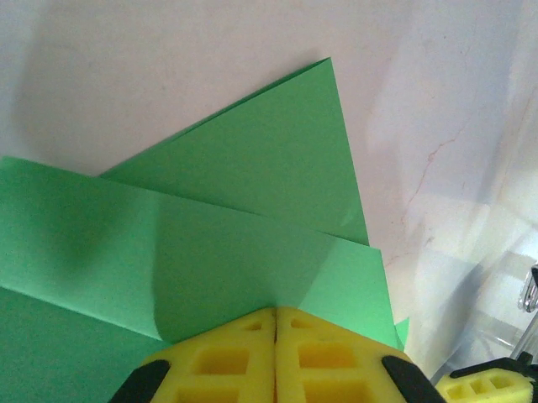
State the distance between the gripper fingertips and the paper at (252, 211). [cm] 3.6
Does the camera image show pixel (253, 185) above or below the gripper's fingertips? above
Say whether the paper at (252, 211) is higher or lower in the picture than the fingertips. higher
